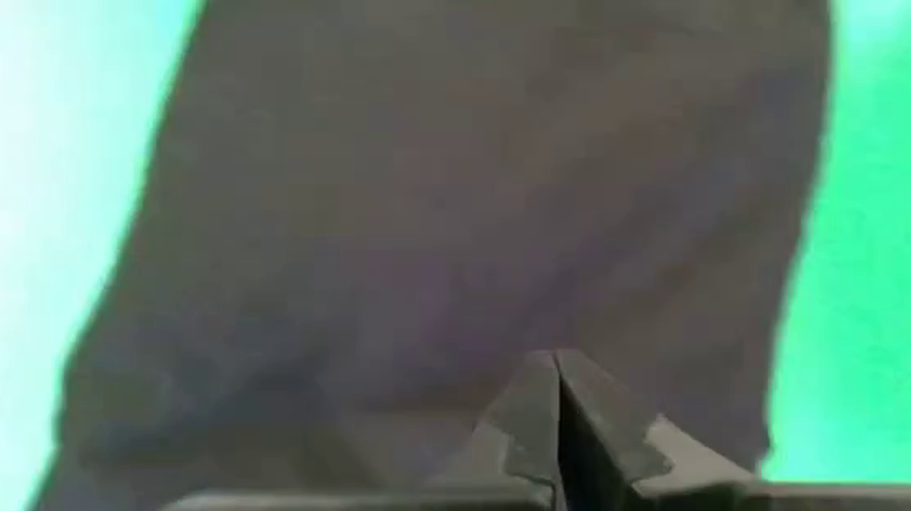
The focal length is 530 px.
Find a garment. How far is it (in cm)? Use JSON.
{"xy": [467, 183], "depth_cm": 17.2}
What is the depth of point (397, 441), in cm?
15.3
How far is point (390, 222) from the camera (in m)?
0.17
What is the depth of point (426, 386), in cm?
15.8
